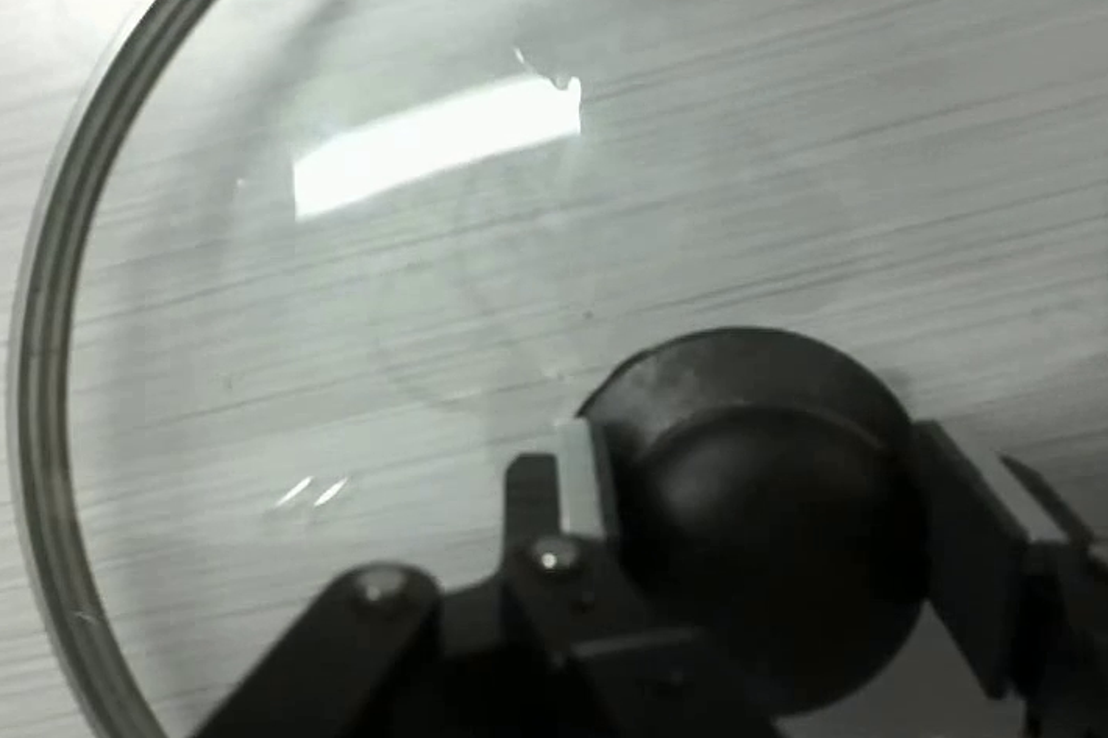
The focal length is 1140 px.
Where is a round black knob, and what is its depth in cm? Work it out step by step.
Pixel: (749, 404)
Endpoints: (718, 330), (828, 702)
Apparent size = sqrt((828 - 718)^2 + (702 - 330)^2) = 388 px
Actual size: about 5.5 cm
Distance = focal length * actual size / apparent size = 1140 * 5.5 / 388 = 16.2 cm
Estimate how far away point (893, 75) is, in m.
0.209
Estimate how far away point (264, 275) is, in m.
0.226
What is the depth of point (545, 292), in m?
0.222
